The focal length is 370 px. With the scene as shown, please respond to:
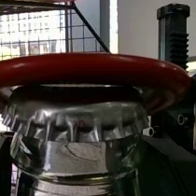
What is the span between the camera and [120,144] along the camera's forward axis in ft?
0.252

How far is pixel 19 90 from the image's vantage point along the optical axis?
74mm

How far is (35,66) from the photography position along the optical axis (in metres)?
0.066

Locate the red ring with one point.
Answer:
[78,76]

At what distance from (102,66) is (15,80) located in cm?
1.7

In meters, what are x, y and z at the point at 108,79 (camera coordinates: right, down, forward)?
(0.002, -0.003, 0.070)

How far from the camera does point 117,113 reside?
7.2 cm

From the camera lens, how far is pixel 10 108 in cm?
7.5

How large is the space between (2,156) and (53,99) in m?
0.024

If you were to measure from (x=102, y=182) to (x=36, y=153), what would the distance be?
0.050 feet

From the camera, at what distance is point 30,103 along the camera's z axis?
0.235 feet

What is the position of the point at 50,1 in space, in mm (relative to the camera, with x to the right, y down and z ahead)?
(-38, -76, 292)

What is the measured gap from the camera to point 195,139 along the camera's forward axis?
16.3cm

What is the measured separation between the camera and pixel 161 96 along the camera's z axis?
82mm
